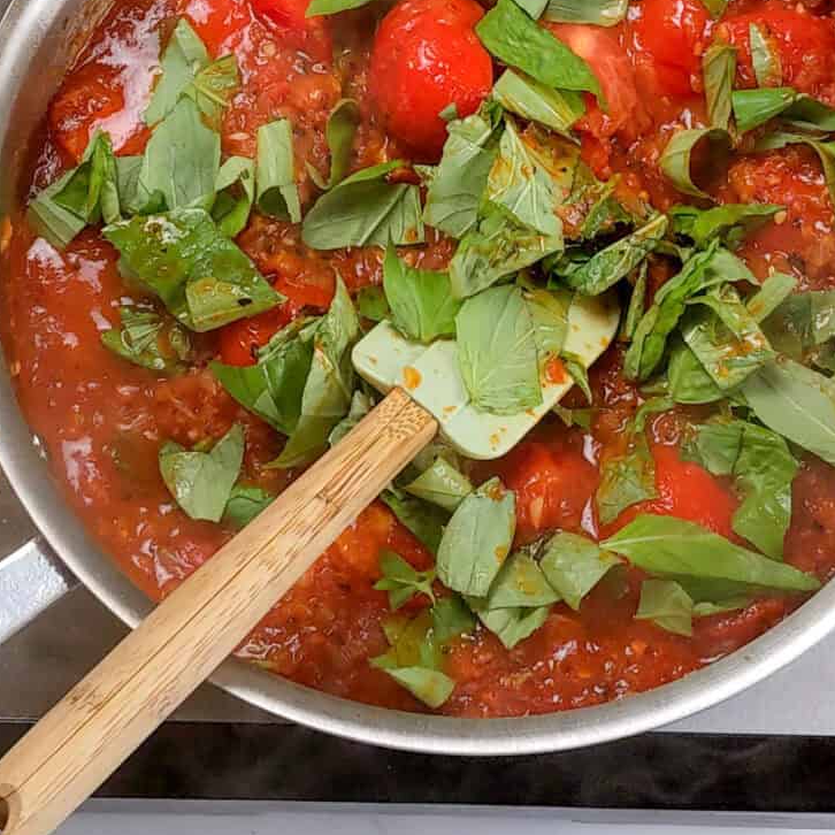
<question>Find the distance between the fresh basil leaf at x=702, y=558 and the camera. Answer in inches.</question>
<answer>around 19 in</answer>
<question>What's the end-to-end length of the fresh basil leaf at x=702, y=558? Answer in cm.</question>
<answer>around 5 cm</answer>
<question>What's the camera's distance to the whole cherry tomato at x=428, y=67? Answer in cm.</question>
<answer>around 51 cm</answer>
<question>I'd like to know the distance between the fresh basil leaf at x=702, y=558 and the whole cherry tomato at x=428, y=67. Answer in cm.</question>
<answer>around 15 cm</answer>
